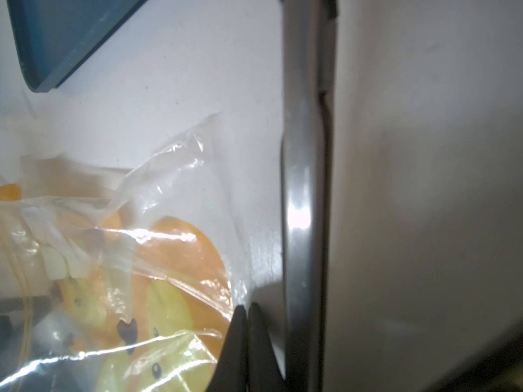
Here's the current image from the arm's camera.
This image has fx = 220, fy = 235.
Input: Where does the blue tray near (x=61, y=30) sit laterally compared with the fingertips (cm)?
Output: left: 12.7 cm
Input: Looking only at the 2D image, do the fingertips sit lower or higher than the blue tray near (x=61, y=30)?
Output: lower
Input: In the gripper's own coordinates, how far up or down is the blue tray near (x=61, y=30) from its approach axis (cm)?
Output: up: 11.4 cm
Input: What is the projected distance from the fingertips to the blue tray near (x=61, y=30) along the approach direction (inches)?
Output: 4.7 in
